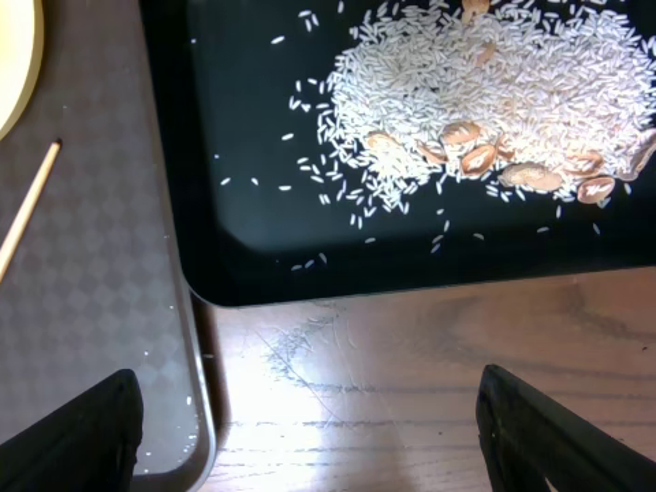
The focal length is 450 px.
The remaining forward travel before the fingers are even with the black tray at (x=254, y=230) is 0.166 m.
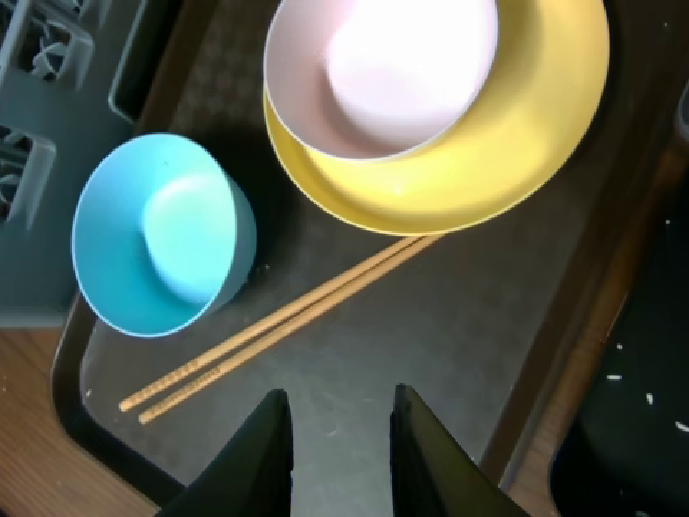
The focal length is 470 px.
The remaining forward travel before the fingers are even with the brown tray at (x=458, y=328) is 0.144 m.
